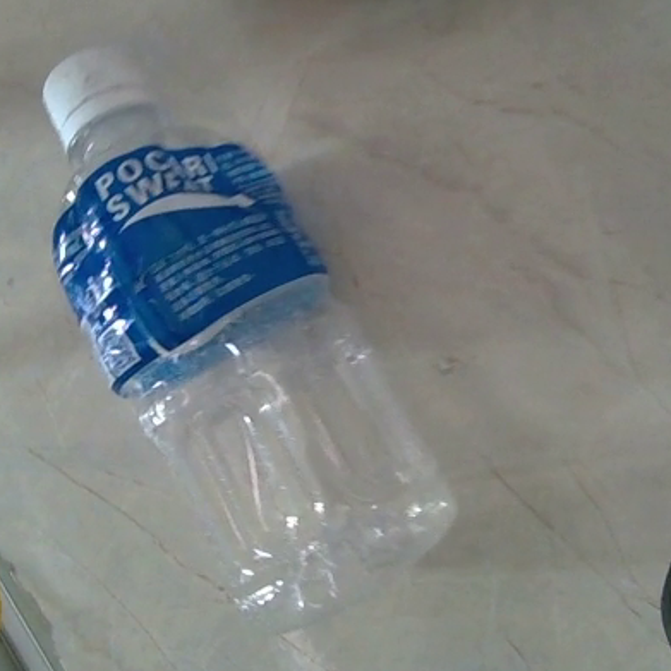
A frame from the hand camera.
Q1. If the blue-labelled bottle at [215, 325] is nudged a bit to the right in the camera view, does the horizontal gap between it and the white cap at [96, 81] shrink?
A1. no

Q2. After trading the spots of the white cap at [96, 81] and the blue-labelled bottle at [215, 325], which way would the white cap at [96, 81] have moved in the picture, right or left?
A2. right

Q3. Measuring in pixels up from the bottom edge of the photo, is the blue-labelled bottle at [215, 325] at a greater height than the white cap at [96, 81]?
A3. no

